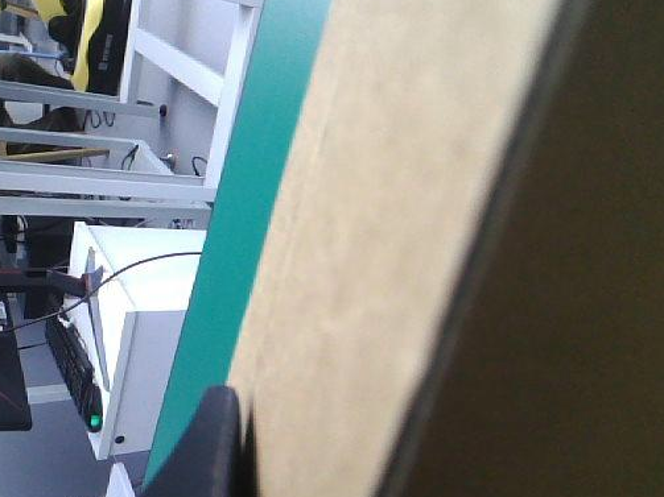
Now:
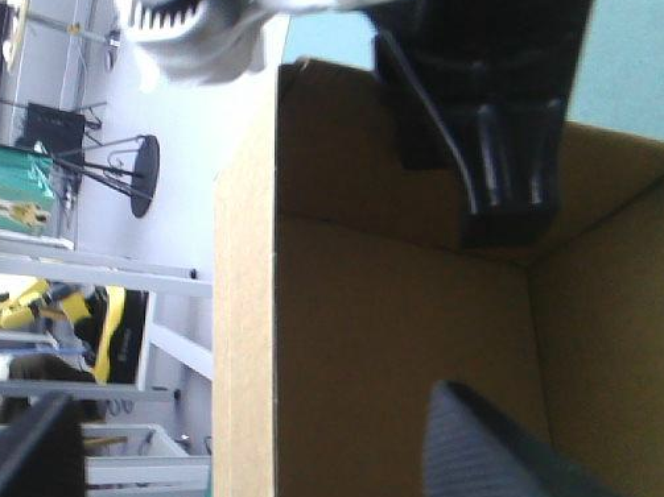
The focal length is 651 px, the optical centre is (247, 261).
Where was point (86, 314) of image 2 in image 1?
[61, 12]
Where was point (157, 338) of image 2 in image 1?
[143, 45]
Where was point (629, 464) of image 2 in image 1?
out of view
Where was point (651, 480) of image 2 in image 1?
out of view
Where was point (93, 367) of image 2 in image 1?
[71, 73]
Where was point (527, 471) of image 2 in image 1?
on the gripper
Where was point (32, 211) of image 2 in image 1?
out of view
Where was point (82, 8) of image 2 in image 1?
out of view
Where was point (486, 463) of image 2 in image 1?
on the gripper
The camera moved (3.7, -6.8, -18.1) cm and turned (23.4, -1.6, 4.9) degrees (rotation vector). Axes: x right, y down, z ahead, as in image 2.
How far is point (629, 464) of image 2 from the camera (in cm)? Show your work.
Match in image 1: out of view, so can't triangulate
Depth ≈ 26.6 cm
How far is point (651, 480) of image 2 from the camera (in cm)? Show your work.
Match in image 1: out of view, so can't triangulate
Depth ≈ 25.7 cm
